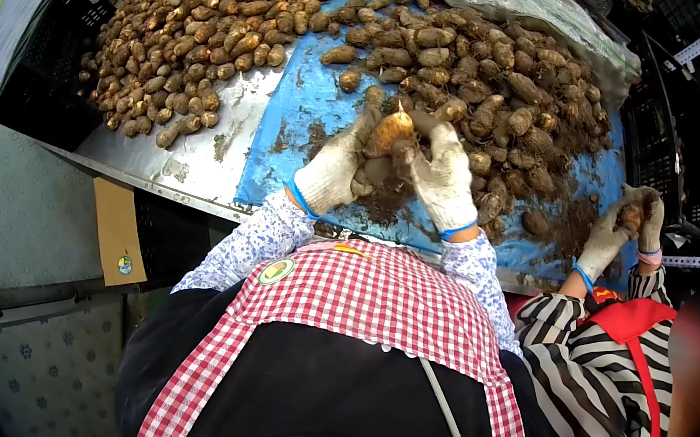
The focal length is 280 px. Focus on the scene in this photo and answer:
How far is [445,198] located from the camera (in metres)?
0.304

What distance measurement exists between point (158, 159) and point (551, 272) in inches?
36.69

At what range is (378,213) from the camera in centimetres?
49.9

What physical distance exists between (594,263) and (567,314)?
94 millimetres

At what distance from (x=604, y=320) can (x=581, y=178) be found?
0.385 m

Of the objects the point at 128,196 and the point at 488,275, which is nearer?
the point at 488,275

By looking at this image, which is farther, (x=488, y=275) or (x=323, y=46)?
(x=323, y=46)

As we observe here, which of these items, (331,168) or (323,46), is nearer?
(331,168)

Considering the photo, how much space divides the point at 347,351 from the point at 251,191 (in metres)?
0.416

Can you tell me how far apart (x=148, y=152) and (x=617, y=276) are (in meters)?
1.276

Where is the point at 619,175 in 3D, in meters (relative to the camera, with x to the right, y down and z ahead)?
(0.779, -0.119, 0.509)

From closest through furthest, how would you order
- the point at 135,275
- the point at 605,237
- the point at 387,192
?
the point at 605,237 < the point at 387,192 < the point at 135,275

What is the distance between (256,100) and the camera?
1.752ft

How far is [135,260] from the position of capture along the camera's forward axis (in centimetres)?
71.9

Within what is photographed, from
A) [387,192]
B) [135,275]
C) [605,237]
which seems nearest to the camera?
[605,237]

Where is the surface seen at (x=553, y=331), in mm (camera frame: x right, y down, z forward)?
(315, 181, 321)

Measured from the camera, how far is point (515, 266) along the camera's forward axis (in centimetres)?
49.7

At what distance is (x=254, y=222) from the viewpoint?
1.127ft

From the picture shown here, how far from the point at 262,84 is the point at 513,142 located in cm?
51.8

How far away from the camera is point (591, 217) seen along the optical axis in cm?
48.2

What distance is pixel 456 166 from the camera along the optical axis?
300 millimetres

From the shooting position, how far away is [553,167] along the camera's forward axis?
18.19 inches

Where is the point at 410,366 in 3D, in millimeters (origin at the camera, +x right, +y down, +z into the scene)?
(42, 106, 175)
